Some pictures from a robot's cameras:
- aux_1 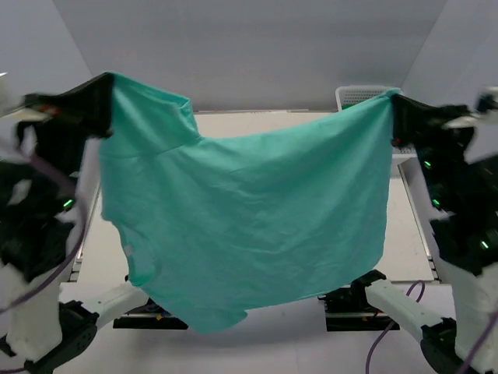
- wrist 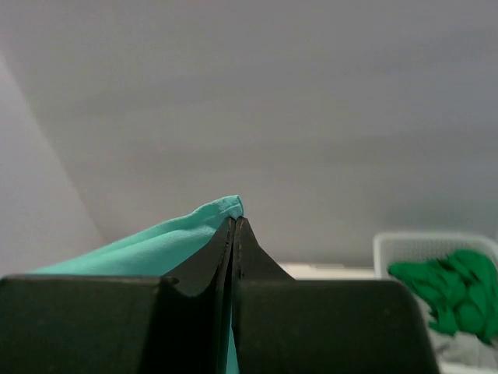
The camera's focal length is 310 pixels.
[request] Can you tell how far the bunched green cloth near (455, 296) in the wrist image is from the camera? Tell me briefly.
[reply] I'd say 603 mm.
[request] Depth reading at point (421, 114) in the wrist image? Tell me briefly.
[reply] Depth: 602 mm.
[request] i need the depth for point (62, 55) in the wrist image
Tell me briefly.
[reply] 712 mm, roughly.
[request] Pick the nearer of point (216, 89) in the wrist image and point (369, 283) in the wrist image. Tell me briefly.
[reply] The closer one is point (369, 283) in the wrist image.
